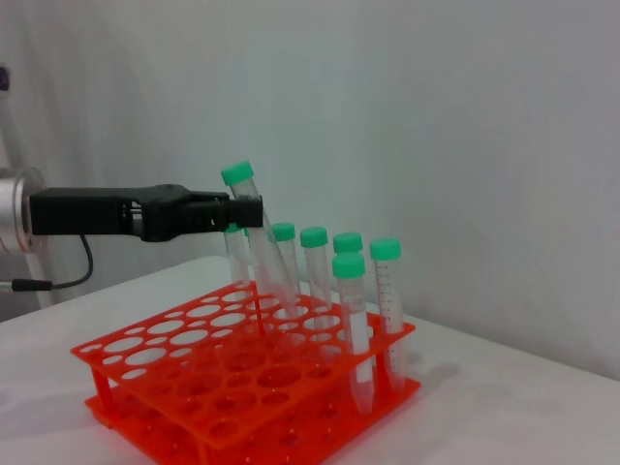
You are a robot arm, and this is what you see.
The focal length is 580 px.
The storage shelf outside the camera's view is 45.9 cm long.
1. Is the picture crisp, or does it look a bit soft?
It looks a bit soft and slightly blurry.
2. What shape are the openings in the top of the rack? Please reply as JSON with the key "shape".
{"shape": "round"}
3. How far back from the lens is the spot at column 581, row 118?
About 16.1 in.
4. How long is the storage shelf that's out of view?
45.9 cm
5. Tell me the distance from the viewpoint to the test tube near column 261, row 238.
Somewhere near 18.4 in.
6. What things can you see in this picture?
Capped tubes, a rack, a black gripper, a table, a wall
